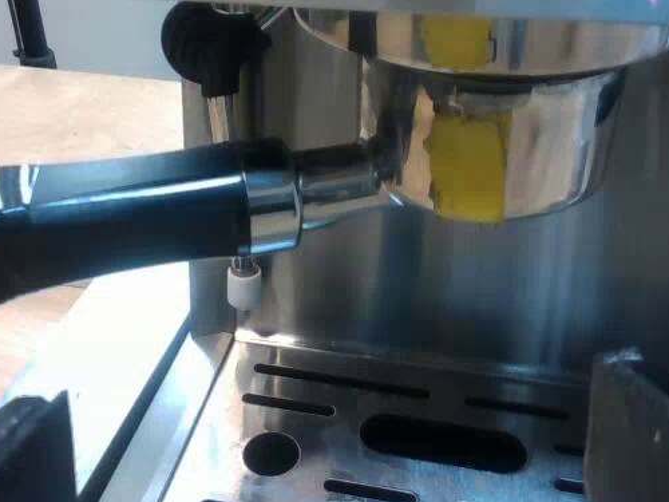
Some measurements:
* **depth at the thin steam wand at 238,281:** 298 mm
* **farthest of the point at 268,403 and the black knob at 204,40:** The point at 268,403
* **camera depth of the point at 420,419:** 289 mm
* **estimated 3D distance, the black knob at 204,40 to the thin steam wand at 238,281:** 90 mm
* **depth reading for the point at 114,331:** 334 mm
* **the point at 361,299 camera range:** 304 mm
